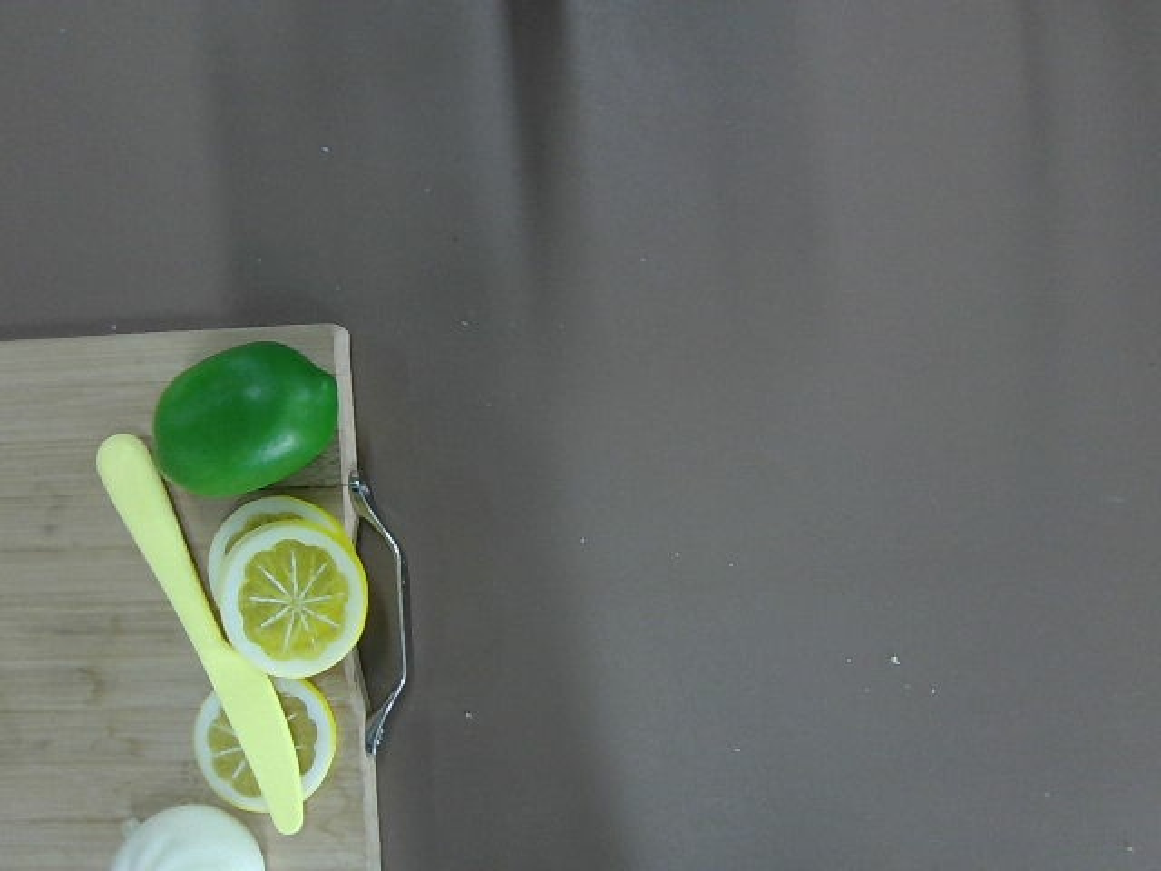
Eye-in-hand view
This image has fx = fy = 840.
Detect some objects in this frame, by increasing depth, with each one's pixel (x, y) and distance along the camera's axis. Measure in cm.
1. yellow lemon slice: [292, 597], 32.1 cm
2. yellow lemon slice: [253, 514], 32.9 cm
3. yellow plastic knife: [127, 472], 33.1 cm
4. yellow lemon slice: [218, 755], 33.7 cm
5. wooden cutting board: [102, 688], 34.5 cm

